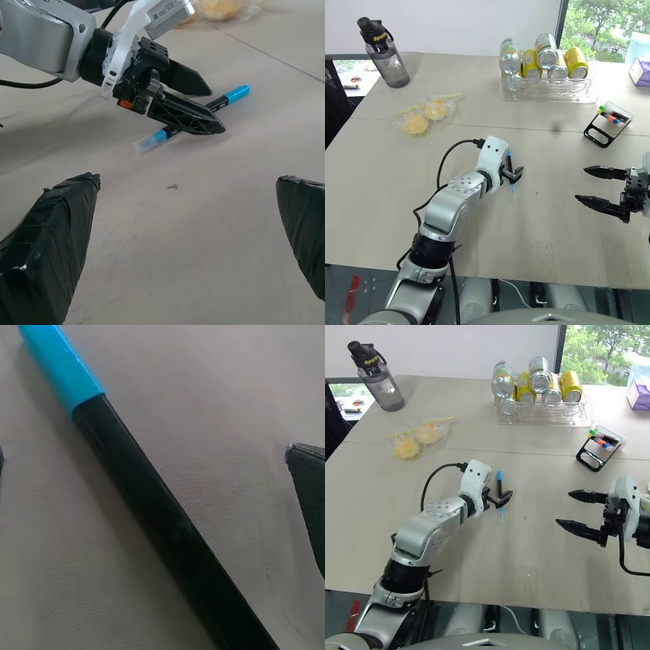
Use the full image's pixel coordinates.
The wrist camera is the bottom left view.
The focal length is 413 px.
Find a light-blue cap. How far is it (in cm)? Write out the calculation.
Location: (58, 358)
Edges: (40, 368), (73, 348)
Apparent size = √((73 - 40)² + (368 - 348)²) = 39 px
Physical size ≈ 1.0 cm
Distance from the camera = focal length · physical size / apparent size = 413 · 1.0 / 39 = 10.6 cm
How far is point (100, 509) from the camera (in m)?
0.099
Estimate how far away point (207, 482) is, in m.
0.103
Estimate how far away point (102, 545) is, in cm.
9.5
